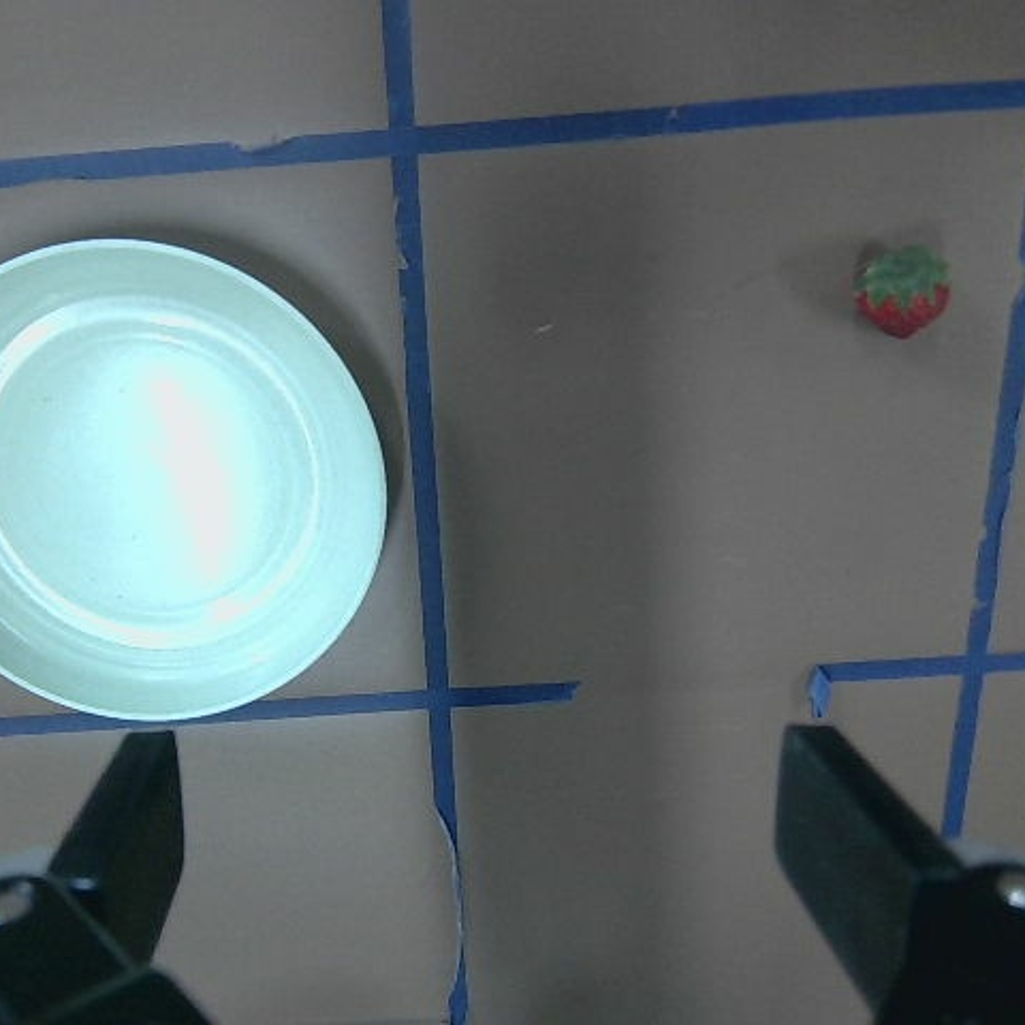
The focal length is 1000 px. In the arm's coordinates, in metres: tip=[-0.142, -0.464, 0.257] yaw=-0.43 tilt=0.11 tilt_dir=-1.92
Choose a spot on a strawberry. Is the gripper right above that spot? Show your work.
Strawberry: at (897, 287)
Spot straight below the gripper: (441, 406)
Gap right in the picture ≈ 0.164 m
Gap up in the picture ≈ 0.047 m
Picture right, in the arm's axes = (cos(yaw), sin(yaw)) = (cos(-0.43), sin(-0.43)) = (0.909, -0.417)
Picture up, in the arm's axes = (-sin(yaw), cos(yaw)) = (0.417, 0.909)
Move = gap right · picture right + gap up · picture up = 0.164 · (0.909, -0.417) + 0.047 · (0.417, 0.909) = (0.169, -0.026) m
Target = tip + move = (-0.142, -0.464) + (0.169, -0.026) = (0.027, -0.490) m
Distance to move = √(0.169² + (-0.026)²) = 0.171 m
Lined up (within 0.02 m)? 0.171 ≥ 0.02, so no
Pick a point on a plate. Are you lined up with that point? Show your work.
Plate: at (135, 460)
Spot straight below the gripper: (441, 406)
Gap right in the picture ≈ -0.124 m
Gap up in the picture ≈ -0.020 m
Picture right, in the arm's axes = (cos(yaw), sin(yaw)) = (cos(-0.43), sin(-0.43)) = (0.909, -0.417)
Picture up, in the arm's axes = (-sin(yaw), cos(yaw)) = (0.417, 0.909)
Move = gap right · picture right + gap up · picture up = -0.124 · (0.909, -0.417) + (-0.020) · (0.417, 0.909) = (-0.121, 0.034) m
Target = tip + move = (-0.142, -0.464) + (-0.121, 0.034) = (-0.263, -0.430) m
Distance to move = √((-0.121)² + 0.034²) = 0.126 m
Lined up (within 0.02 m)? 0.126 ≥ 0.02, so no
